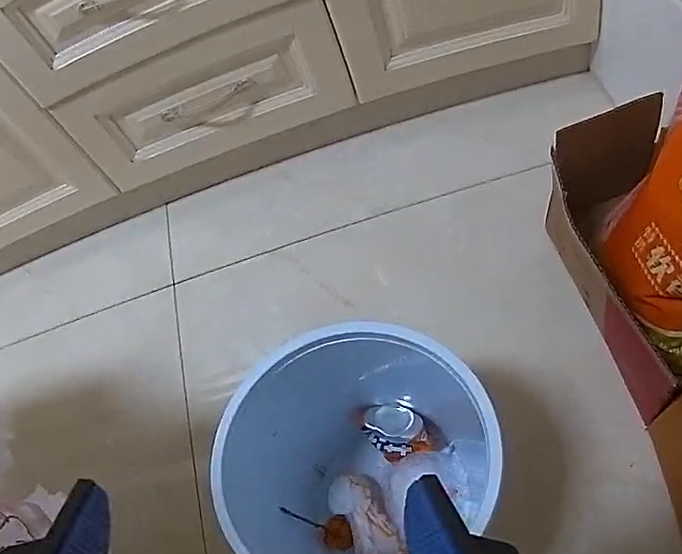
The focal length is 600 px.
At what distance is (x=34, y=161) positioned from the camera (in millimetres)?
814

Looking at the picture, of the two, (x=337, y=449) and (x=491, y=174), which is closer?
(x=337, y=449)

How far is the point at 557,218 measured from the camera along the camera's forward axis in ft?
2.30

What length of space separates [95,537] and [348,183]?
86.6cm

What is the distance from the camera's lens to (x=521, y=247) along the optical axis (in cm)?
83.0

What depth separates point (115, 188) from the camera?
91.9 centimetres

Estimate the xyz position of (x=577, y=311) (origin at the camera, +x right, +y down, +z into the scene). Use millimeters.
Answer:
(322, 41, 767)

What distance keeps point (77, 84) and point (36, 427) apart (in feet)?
1.81

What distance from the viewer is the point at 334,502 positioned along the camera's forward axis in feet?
2.21

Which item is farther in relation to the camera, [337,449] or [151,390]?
[151,390]

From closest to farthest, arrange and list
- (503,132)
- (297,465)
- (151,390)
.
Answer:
(297,465) → (151,390) → (503,132)

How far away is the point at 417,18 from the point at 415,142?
222 mm

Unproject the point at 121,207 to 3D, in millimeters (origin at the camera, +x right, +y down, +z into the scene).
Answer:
(-370, -124, 965)

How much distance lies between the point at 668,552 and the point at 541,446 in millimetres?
222

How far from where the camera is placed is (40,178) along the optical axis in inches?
33.39

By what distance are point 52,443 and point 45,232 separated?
374 millimetres

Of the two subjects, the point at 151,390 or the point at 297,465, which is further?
the point at 151,390

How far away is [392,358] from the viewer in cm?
56.1

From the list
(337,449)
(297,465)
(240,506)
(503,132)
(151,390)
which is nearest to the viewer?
(240,506)

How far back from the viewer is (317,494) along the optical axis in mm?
671

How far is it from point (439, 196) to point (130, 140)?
470 millimetres

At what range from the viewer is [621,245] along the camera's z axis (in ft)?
2.13

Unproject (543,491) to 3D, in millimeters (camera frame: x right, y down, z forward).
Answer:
(255, 254, 669)
